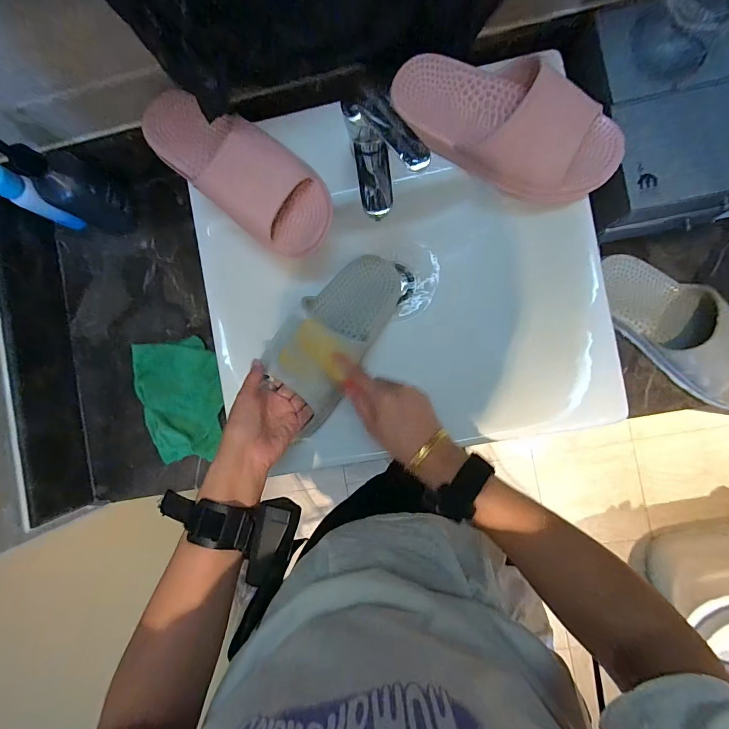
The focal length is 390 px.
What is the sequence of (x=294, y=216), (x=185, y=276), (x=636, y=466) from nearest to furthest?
(x=294, y=216) → (x=185, y=276) → (x=636, y=466)

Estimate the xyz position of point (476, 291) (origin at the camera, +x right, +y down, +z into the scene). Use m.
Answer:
(0.144, -0.094, 0.497)

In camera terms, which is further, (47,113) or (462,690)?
(47,113)

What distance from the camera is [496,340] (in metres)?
0.484

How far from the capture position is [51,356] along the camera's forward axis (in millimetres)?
614

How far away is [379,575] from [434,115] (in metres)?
0.486

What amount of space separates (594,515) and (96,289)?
1449 mm

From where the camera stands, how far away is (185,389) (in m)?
0.611

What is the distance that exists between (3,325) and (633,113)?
0.859m

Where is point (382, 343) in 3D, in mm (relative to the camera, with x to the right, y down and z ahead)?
(25, -29, 540)

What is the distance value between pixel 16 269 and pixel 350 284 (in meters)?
0.511

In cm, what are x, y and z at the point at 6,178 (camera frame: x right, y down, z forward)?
(-49.6, -25.7, 53.8)

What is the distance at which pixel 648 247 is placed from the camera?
1.801ft

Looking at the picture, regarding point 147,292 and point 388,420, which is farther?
point 147,292

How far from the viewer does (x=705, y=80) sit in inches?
16.87

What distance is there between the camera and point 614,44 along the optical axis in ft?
1.441

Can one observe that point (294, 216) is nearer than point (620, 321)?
Yes

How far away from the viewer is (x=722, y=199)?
0.459m

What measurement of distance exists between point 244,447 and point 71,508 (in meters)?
0.441

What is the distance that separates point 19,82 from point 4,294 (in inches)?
11.06

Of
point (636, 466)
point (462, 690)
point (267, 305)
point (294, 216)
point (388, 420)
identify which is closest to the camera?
point (462, 690)

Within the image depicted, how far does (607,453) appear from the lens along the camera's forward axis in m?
1.232

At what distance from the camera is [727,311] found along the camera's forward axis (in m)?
0.490
